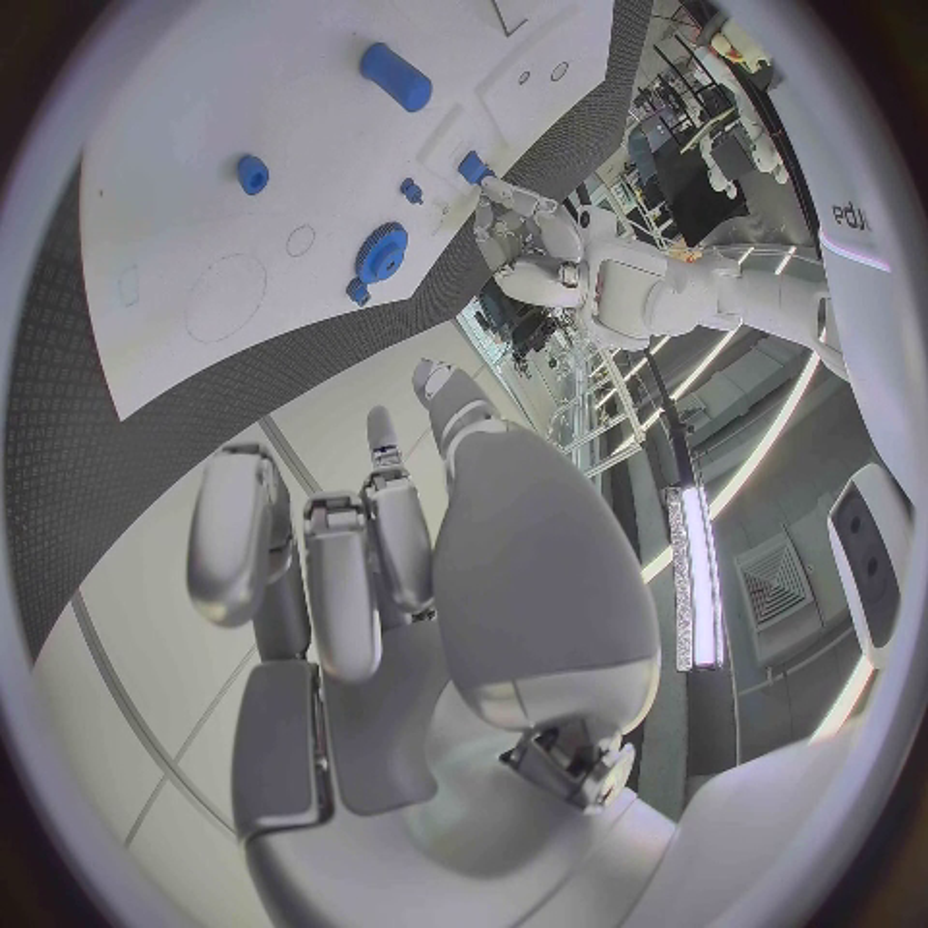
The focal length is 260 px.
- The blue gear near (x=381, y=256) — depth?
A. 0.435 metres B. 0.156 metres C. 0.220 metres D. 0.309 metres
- C. 0.220 metres
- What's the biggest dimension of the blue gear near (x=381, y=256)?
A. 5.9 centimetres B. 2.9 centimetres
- A. 5.9 centimetres
